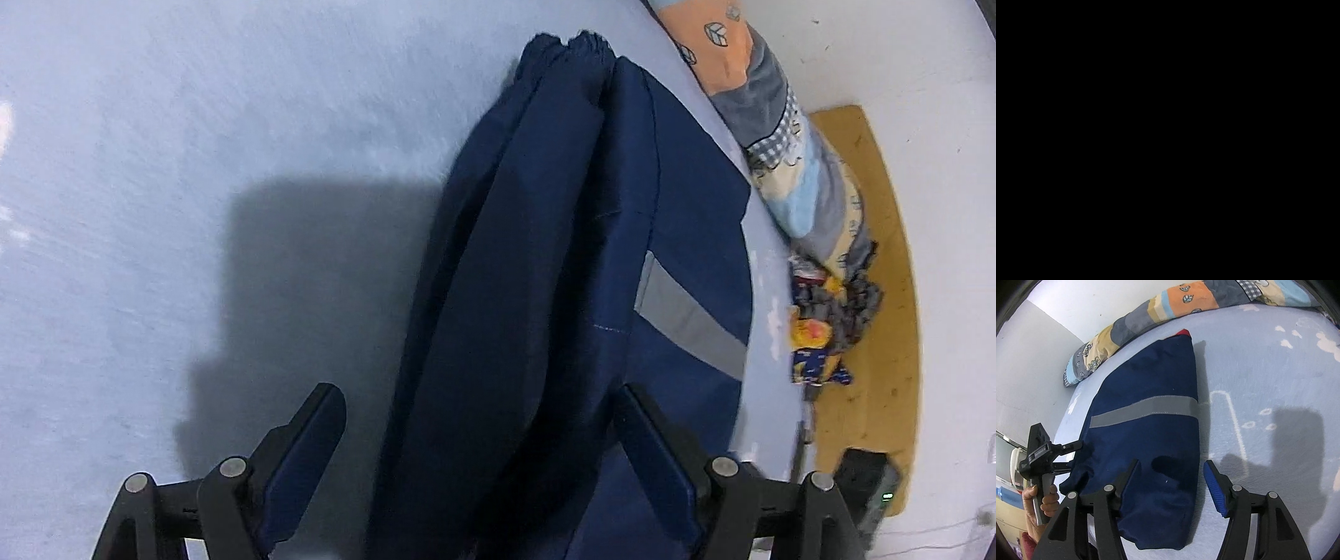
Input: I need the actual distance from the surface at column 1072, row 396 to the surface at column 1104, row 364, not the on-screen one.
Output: 398 millimetres
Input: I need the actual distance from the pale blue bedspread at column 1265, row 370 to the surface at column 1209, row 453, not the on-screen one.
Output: 168 millimetres
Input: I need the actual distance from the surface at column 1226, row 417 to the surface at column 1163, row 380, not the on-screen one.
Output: 99 millimetres
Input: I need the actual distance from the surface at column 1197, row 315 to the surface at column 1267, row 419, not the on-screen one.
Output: 472 millimetres
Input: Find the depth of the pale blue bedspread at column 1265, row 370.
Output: It's roughly 165 millimetres from the lens.
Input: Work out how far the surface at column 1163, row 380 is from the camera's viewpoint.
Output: The surface at column 1163, row 380 sits about 176 millimetres away.
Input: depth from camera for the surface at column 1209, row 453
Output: Close to 156 millimetres.
